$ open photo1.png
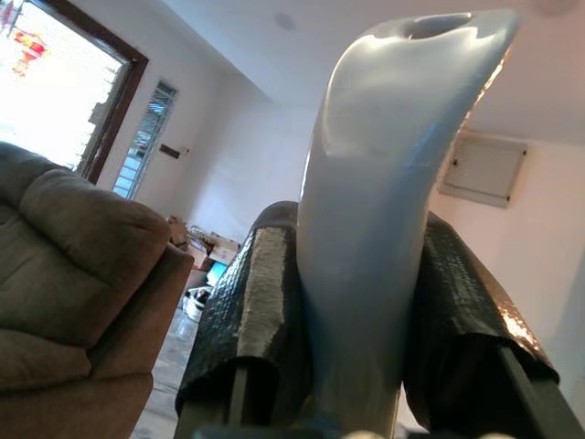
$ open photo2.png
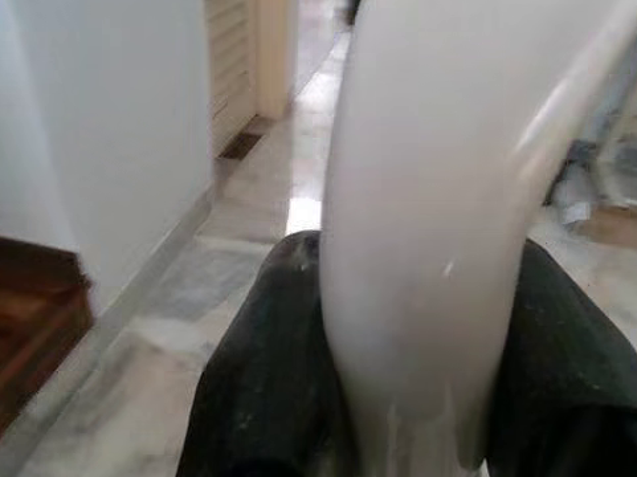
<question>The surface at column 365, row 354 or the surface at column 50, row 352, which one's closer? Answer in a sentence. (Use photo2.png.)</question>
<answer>Pretty sure it's the surface at column 365, row 354.</answer>
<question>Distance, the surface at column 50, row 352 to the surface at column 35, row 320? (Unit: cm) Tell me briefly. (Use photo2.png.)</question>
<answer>About 5.9 cm.</answer>
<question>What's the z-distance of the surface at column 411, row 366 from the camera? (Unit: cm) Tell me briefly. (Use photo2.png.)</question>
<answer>6.1 cm or so.</answer>
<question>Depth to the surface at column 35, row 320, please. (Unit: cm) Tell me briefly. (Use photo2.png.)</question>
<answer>88.5 cm or so.</answer>
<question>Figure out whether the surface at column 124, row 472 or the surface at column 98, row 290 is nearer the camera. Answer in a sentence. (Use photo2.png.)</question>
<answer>The surface at column 124, row 472 is in front.</answer>
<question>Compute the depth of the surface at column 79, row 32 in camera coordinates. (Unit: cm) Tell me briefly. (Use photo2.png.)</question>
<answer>Around 85.4 cm.</answer>
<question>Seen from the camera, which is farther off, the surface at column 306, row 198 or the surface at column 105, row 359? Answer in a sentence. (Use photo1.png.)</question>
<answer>The more distant is the surface at column 105, row 359.</answer>
